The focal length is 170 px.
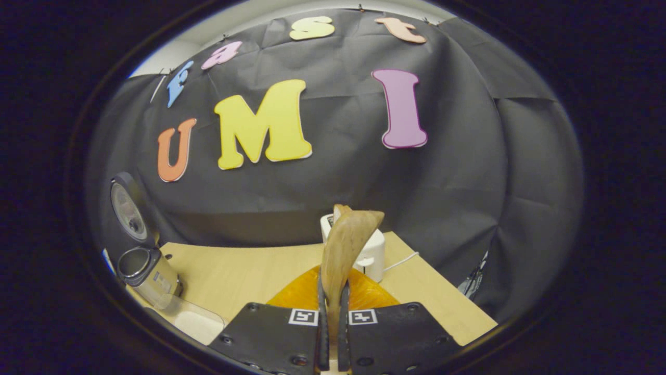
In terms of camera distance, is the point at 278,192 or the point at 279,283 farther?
the point at 278,192

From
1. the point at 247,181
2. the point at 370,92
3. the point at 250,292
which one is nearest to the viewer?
the point at 250,292

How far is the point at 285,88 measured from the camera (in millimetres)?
422

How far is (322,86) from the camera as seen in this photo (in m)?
0.42

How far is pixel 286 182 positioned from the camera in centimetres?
51.4

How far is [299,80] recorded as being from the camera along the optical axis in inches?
16.24

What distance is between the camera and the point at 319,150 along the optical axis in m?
0.48

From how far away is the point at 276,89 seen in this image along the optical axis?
16.66 inches

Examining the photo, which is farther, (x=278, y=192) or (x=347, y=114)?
(x=278, y=192)

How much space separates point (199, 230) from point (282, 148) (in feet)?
1.81

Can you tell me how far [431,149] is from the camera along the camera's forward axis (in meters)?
0.45

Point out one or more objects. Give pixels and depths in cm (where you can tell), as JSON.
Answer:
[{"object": "toaster", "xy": [372, 255], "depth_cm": 32.6}, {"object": "spoon", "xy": [346, 250]}, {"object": "cooker", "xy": [148, 275]}]

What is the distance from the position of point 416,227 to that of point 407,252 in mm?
133

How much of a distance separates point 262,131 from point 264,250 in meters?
0.47

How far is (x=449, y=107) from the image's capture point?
1.272 ft

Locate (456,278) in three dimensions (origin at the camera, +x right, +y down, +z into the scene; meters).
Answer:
(0.541, 0.366, 0.509)

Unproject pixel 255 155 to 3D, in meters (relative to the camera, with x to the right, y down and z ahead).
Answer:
(-0.240, -0.174, 0.495)

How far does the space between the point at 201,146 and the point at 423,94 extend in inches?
32.64
